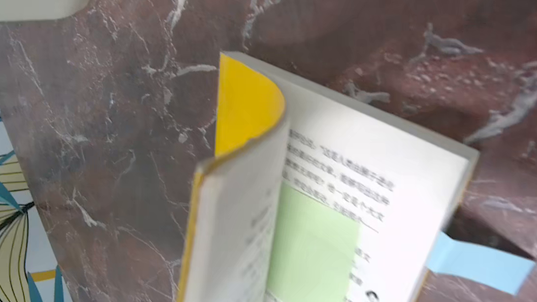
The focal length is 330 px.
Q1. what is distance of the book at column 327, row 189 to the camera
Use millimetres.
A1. about 167 mm

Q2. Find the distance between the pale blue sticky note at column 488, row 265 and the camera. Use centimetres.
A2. about 14.7 cm

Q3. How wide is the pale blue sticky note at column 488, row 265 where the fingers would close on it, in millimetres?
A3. about 16 mm

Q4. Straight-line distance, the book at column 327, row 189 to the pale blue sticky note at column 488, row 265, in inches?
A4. about 3.1 in

